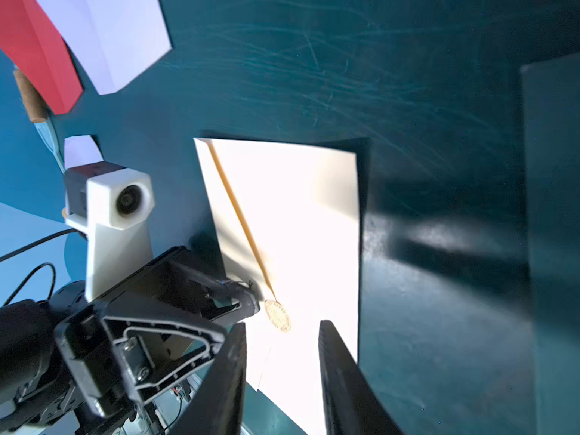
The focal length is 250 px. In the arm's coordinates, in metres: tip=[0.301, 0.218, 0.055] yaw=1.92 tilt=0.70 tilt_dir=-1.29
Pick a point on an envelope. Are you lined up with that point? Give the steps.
Envelope: at (307, 220)
Spot straight below the gripper: (336, 275)
Offset right in the picture ≈ -0.018 m
Offset up in the picture ≈ 0.023 m
Picture right, in the arm's axes = (cos(yaw), sin(yaw)) = (cos(1.92), sin(1.92)) = (-0.342, 0.940)
Picture up, in the arm's axes = (-sin(yaw), cos(yaw)) = (-0.940, -0.342)
Move = offset right · picture right + offset up · picture up = -0.018 · (-0.342, 0.940) + 0.023 · (-0.940, -0.342) = (-0.015, -0.025) m
New position = tip + move = (0.301, 0.218) + (-0.015, -0.025) = (0.286, 0.193) m
Length of the move = √((-0.015)² + (-0.025)²) = 0.029 m
Lined up (within 0.02 m)? 0.029 ≥ 0.02, so no
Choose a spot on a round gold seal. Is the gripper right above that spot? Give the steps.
Round gold seal: at (277, 315)
Spot straight below the gripper: (336, 275)
Offset right in the picture ≈ -0.040 m
Offset up in the picture ≈ -0.056 m
Picture right, in the arm's axes = (cos(yaw), sin(yaw)) = (cos(1.92), sin(1.92)) = (-0.342, 0.940)
Picture up, in the arm's axes = (-sin(yaw), cos(yaw)) = (-0.940, -0.342)
Move = offset right · picture right + offset up · picture up = -0.040 · (-0.342, 0.940) + (-0.056) · (-0.940, -0.342) = (0.066, -0.018) m
New position = tip + move = (0.301, 0.218) + (0.066, -0.018) = (0.367, 0.200) m
Length of the move = √(0.066² + (-0.018)²) = 0.068 m
Lined up (within 0.02 m)? 0.068 ≥ 0.02, so no
